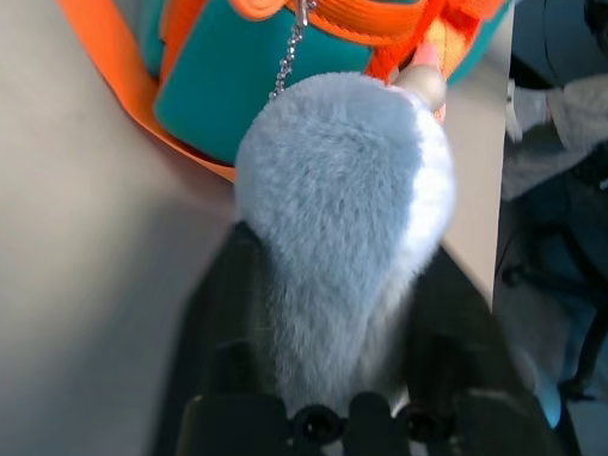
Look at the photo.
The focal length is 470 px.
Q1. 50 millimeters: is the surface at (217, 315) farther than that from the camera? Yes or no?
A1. Yes.

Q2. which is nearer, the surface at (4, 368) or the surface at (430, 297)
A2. The surface at (430, 297).

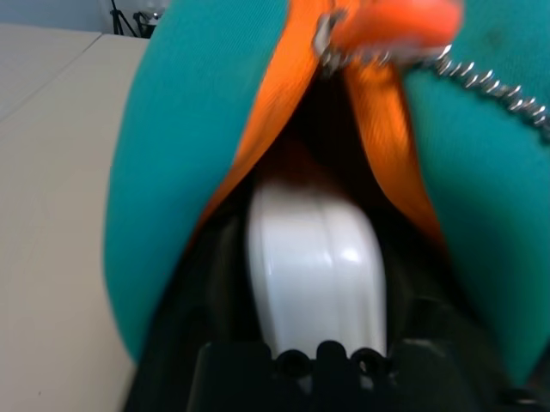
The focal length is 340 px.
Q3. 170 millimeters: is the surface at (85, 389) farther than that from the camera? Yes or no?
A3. Yes.

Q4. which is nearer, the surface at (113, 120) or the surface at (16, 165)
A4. The surface at (16, 165).

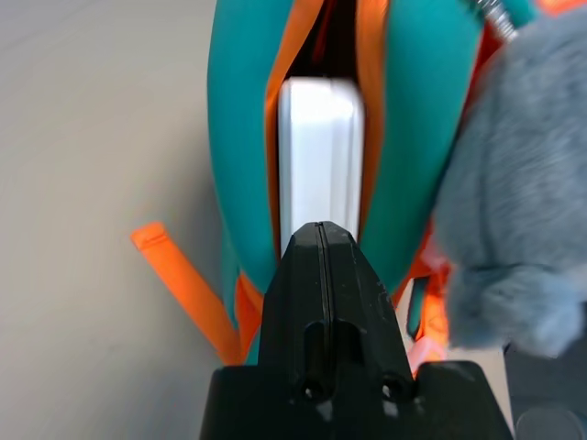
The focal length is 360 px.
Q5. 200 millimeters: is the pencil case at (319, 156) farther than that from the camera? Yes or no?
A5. No.

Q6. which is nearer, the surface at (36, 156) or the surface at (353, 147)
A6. The surface at (353, 147).

